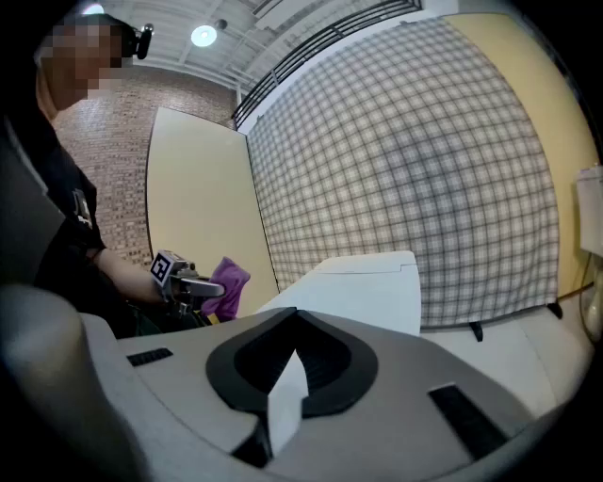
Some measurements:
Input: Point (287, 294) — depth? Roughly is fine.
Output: 45 cm
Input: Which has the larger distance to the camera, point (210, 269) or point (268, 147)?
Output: point (268, 147)
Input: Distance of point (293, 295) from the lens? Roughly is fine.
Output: 43 cm
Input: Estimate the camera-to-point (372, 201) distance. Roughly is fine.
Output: 64 cm
